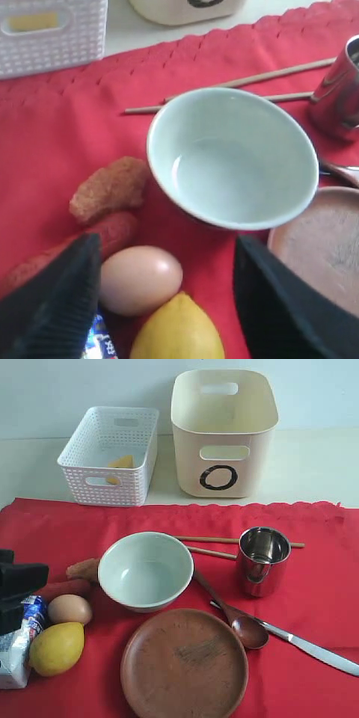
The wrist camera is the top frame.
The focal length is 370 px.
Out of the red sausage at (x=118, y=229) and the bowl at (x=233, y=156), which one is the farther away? bowl
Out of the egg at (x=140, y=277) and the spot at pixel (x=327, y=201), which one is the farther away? spot at pixel (x=327, y=201)
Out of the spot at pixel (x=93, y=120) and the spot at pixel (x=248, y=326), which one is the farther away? spot at pixel (x=93, y=120)
